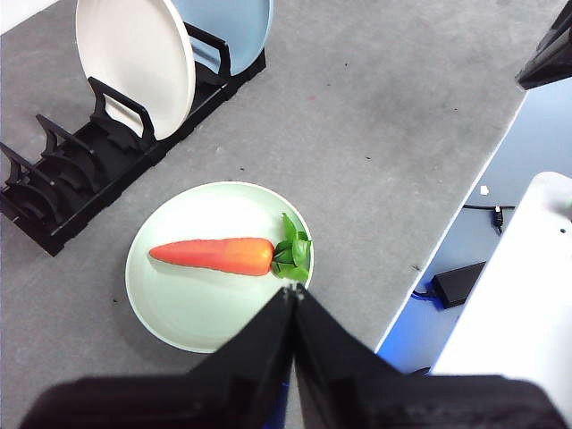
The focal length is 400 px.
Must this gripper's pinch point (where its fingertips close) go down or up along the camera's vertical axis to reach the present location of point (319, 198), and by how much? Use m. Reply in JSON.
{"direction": "up", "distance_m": 0.047}

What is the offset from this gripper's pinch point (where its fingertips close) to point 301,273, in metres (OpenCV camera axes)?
(0.010, 0.035, 0.293)

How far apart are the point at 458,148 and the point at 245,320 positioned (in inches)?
13.90

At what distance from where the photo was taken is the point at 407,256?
0.458 m

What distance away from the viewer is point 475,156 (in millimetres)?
530

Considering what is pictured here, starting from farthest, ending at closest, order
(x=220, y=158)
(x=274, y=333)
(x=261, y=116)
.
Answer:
(x=261, y=116)
(x=220, y=158)
(x=274, y=333)

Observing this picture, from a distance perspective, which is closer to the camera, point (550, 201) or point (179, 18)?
point (179, 18)

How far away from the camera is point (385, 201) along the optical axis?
1.636ft

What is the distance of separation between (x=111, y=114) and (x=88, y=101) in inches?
3.52

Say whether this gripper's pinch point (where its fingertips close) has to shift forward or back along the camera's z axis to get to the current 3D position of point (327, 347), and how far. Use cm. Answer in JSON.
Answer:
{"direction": "back", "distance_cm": 4.3}

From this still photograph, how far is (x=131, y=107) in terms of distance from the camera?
49.5 centimetres

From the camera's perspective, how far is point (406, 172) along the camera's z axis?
1.710 ft

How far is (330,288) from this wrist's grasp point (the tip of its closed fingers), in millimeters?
315

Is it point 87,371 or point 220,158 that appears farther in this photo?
point 220,158

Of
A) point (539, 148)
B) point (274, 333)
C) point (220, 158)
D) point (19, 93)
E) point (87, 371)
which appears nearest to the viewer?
point (274, 333)

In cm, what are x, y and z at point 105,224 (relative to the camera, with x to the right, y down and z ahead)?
(-22.6, 1.2, 49.1)

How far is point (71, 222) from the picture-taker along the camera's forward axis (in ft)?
1.541

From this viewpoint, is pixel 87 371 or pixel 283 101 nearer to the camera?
pixel 87 371

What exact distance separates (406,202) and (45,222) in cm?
42.2

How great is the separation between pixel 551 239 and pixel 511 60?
314 millimetres

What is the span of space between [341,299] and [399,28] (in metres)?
0.484

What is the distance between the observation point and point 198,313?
430mm

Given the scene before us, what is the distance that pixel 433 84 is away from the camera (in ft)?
1.981

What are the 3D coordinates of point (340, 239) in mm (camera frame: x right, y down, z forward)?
(56, 29, 472)

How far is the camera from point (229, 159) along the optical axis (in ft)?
1.772

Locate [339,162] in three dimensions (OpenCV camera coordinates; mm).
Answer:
(61, -70, 533)

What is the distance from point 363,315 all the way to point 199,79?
0.401 metres
